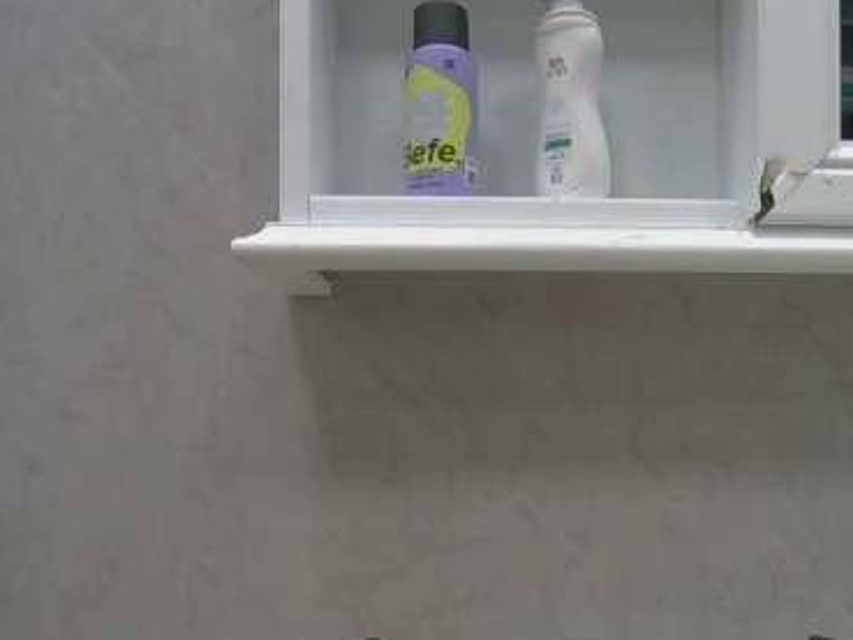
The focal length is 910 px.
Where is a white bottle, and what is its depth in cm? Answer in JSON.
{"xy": [574, 162], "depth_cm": 54.8}
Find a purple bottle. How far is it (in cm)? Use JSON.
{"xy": [440, 88], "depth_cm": 53.6}
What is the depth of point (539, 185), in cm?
56.3
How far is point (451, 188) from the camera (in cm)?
53.4
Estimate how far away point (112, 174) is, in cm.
61.8
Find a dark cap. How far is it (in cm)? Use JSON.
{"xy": [440, 19], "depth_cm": 53.8}
